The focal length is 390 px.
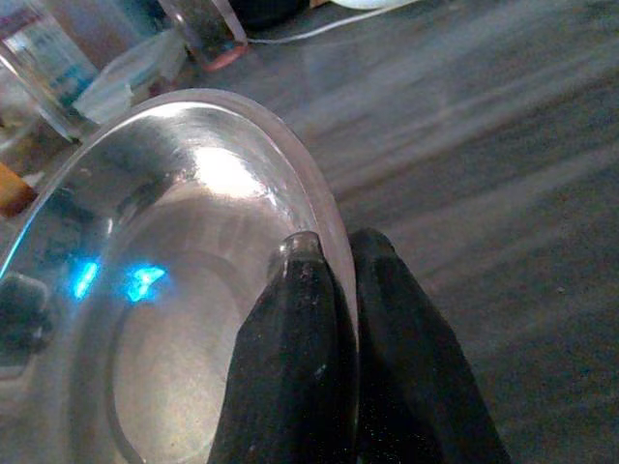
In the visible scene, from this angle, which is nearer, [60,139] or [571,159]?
[571,159]

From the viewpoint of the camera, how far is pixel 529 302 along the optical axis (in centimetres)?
11.7

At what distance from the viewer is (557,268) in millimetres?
120

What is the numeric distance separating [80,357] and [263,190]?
102 mm

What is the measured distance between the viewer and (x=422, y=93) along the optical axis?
0.215 m

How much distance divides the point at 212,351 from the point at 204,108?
0.078 m

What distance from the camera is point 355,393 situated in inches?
2.64

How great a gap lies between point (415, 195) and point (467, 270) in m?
0.044

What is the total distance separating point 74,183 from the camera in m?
0.155

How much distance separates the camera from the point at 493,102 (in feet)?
0.599

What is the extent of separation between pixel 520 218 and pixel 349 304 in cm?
9.2

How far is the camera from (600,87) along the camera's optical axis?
0.159 meters

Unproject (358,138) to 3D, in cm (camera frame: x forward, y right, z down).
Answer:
(21.3, 2.6, -4.8)

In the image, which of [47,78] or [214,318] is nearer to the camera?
[214,318]

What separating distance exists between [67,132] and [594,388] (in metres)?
0.558

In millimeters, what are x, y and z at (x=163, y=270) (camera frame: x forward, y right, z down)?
(156, -59, 17)

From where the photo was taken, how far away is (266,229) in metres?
0.132

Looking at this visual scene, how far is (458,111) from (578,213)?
0.083 meters

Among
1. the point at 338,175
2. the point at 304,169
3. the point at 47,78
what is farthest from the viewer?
the point at 47,78

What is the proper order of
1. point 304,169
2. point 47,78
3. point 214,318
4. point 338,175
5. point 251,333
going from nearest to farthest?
1. point 251,333
2. point 304,169
3. point 214,318
4. point 338,175
5. point 47,78

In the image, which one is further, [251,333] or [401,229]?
[401,229]

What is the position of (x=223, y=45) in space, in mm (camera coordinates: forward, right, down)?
(454, -102, -212)

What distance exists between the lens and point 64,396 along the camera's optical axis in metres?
0.150
